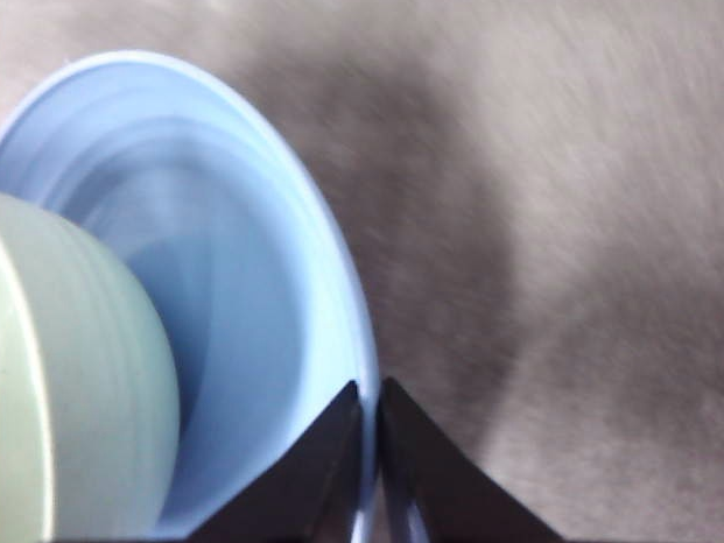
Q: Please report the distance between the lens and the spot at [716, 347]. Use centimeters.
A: 11.7 cm or so.
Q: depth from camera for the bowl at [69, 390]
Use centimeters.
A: Roughly 10.9 cm from the viewpoint.
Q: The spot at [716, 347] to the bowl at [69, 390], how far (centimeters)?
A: That's roughly 14.0 cm.
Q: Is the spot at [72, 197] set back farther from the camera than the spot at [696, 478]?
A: Yep.
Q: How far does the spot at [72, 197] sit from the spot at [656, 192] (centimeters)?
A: Best guess: 18.3 cm.
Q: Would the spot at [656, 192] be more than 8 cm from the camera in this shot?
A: Yep.
